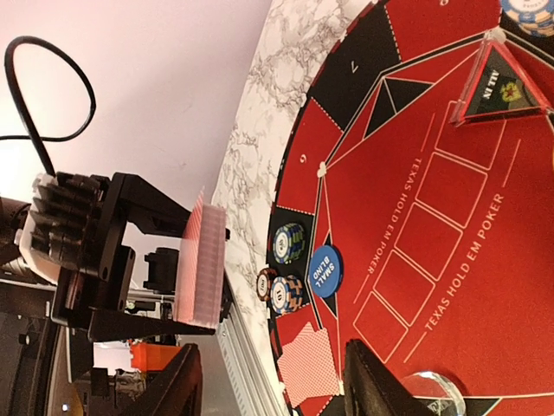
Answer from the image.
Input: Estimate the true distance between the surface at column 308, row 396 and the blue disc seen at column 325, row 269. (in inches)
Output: about 5.2 in
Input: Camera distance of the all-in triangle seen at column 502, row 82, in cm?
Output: about 12.7 cm
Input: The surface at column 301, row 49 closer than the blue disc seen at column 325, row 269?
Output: no
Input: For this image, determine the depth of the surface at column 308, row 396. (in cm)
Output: about 25.5 cm
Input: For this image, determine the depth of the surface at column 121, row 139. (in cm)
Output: about 61.4 cm
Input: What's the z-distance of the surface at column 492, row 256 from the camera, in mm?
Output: about 131 mm
